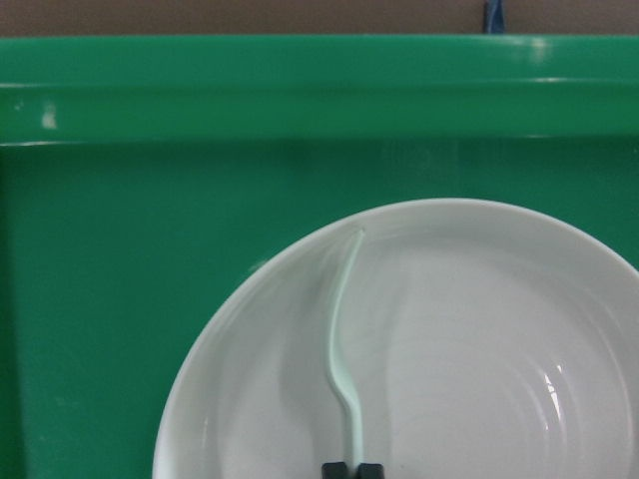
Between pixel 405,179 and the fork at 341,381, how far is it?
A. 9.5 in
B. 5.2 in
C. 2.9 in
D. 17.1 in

C.

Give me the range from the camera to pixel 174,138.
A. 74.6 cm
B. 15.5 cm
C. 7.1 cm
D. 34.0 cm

B.

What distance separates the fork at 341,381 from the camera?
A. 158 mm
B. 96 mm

A.

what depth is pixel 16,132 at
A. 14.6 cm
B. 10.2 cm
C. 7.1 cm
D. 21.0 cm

A.

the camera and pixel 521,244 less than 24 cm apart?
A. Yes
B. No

A.

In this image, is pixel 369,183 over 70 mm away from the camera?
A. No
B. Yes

B.

